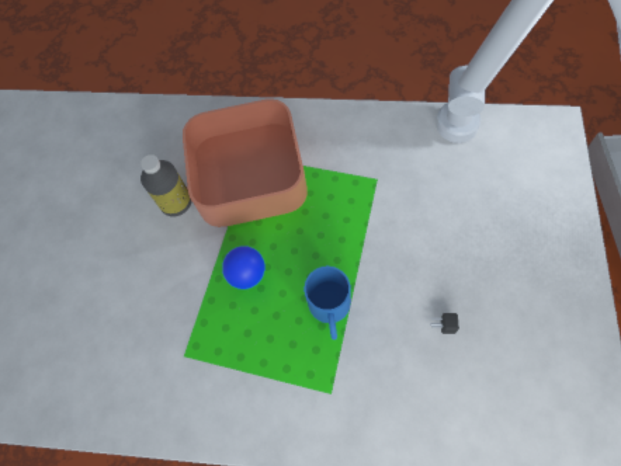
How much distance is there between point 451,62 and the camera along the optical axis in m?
2.039

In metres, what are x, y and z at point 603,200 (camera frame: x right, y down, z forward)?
(0.793, -0.091, 1.519)

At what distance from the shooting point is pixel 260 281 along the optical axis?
3.374ft

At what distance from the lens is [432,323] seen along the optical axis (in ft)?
3.163

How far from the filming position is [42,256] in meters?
1.082

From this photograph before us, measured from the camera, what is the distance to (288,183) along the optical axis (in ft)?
3.594

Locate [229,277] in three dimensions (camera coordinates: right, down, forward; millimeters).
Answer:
(-138, 73, 974)

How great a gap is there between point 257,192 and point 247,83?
110.1cm

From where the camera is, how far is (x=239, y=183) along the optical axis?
1104 millimetres

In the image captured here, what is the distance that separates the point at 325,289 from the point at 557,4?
5.750 feet

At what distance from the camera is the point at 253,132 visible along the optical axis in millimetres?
1146

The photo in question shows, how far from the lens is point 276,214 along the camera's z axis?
1.068m

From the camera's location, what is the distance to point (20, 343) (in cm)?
102.2

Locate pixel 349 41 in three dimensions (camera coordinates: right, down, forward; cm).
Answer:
(15.0, -74.5, 211.3)
